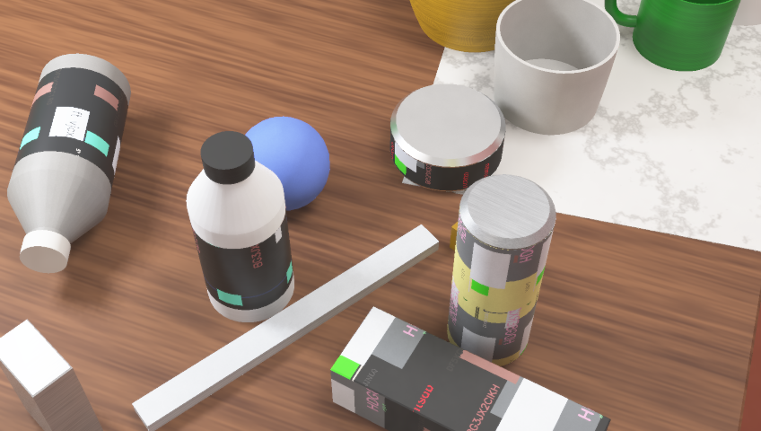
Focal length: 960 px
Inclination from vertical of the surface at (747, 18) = 0°
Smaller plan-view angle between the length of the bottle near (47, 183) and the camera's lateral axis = 89°
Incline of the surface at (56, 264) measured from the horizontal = 90°
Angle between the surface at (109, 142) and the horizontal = 71°
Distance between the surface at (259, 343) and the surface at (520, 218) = 0.197 metres
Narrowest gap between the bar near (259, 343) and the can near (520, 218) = 0.047 metres
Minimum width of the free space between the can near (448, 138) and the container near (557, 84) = 0.016 metres
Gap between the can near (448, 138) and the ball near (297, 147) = 0.050 metres
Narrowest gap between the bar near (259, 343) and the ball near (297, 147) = 0.058 metres
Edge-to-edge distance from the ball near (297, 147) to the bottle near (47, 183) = 0.086 metres
